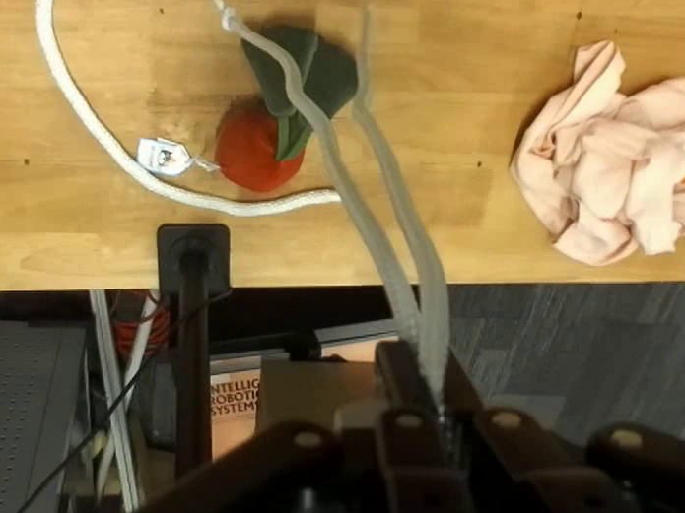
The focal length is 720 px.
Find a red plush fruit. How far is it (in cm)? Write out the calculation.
Location: (249, 128)
Edges: (226, 119), (282, 184)
Size in the image = √((282 − 226)² + (184 − 119)²) = 86 px
Real size ≈ 7.8 cm
Distance from the camera = focal length × real size / size in the image = 720 × 7.8 / 86 = 65.3 cm
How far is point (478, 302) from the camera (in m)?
1.957
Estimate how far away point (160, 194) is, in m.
0.732
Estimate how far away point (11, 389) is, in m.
1.577
